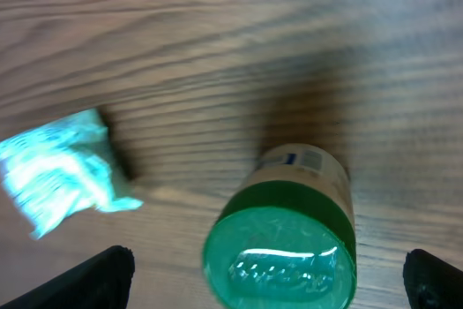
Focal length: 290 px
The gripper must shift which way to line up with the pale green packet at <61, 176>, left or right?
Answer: left
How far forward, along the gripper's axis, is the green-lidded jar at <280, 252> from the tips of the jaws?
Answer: approx. 17 mm
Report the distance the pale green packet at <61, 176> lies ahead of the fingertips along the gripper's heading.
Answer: approx. 95 mm
